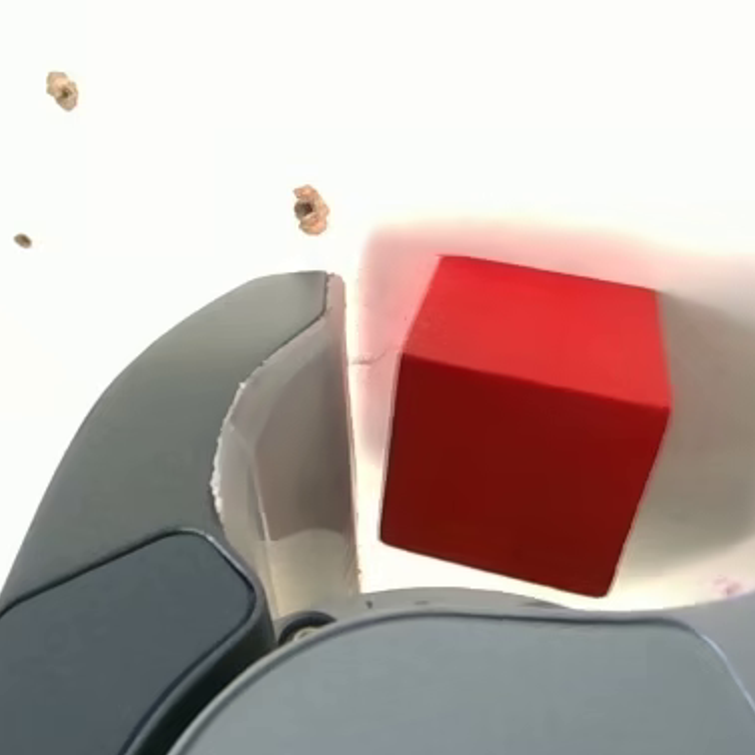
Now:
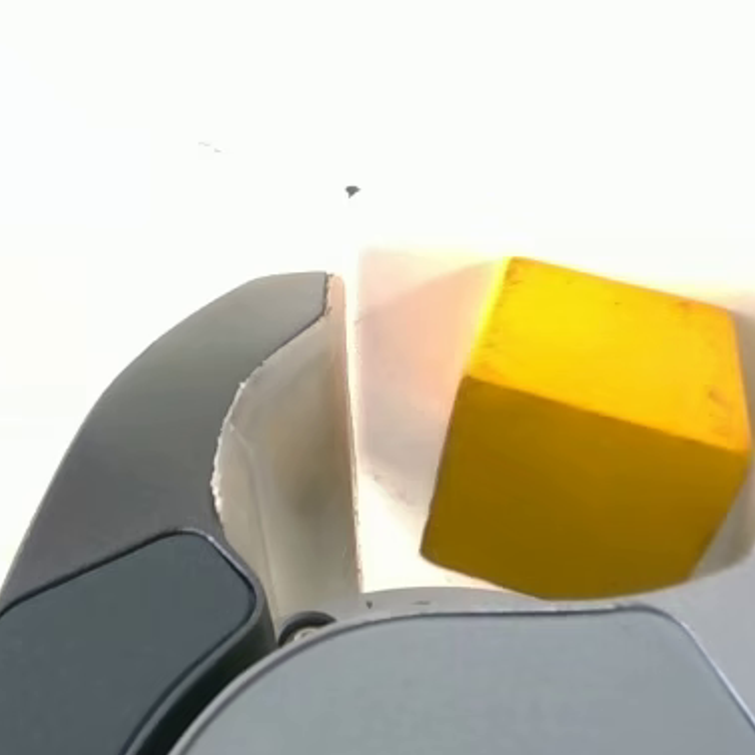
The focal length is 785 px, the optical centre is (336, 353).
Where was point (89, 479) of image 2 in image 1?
on the gripper
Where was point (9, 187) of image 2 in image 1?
[14, 523]
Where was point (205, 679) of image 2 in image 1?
on the gripper
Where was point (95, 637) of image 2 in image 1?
on the gripper
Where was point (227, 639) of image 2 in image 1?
on the gripper
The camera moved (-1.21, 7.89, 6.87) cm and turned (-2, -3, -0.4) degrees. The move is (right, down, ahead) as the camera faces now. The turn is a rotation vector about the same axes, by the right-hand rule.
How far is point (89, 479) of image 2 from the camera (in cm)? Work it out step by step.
Same point in image 1: it moves with the camera, so can't triangulate
Depth by eye ≈ 8.1 cm
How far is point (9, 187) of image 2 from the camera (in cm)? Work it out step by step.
Same point in image 1: (14, 523)
Lens distortion: small
Corrected for the turn = (14, 523) rotated by (2, 3, 0.4) degrees = (62, 489)
Disparity in y = 489 - 187 = 302 px
Pixels from centre = 489 - 353 = 136 px
Depth = (focal length * move down - pixels from centre * move ahead) / disparity = (785 * 7.89 - 136 * 6.87) / 302 = (6193.65 - 934.32) / 302 = 5259.33 / 302 = 17.4 cm
